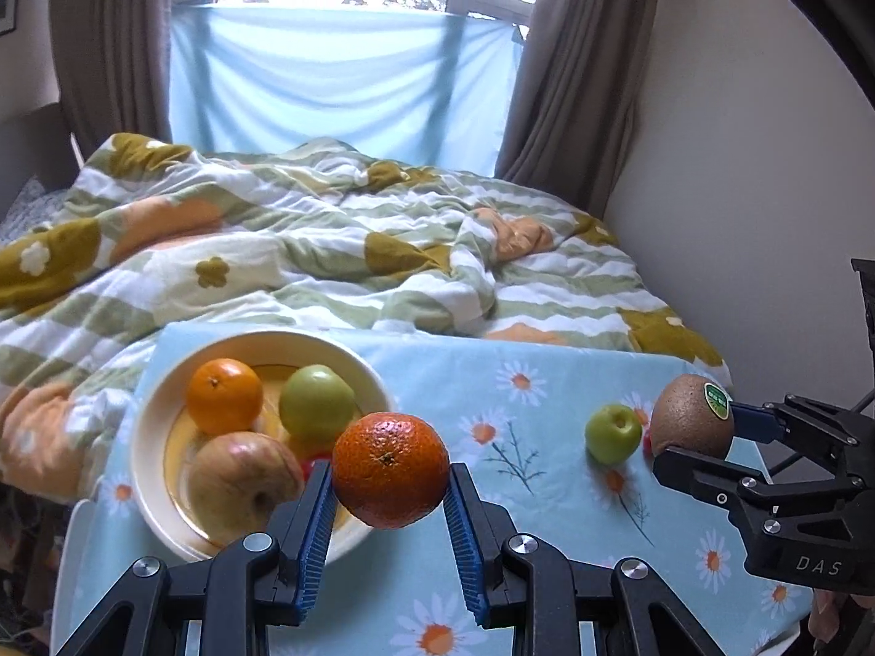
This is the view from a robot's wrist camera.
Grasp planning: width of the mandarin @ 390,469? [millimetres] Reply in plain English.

The mandarin @ 390,469: about 34 millimeters.

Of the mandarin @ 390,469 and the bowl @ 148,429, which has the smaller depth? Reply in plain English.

the mandarin

